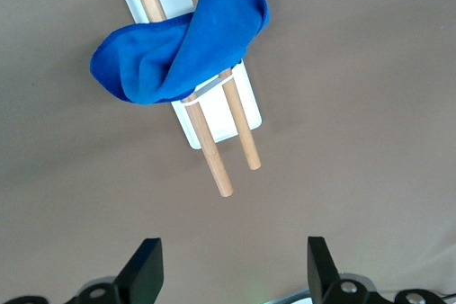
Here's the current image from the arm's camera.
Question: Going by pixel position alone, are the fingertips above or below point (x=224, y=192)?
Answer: Below.

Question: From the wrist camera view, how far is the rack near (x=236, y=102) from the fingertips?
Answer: 22.3 cm.

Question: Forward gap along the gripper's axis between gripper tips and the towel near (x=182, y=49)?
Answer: 11.9 cm.

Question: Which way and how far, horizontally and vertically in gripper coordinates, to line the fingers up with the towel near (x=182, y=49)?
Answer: Left 4.9 cm / up 10.8 cm.

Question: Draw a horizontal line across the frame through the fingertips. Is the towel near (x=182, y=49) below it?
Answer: No.

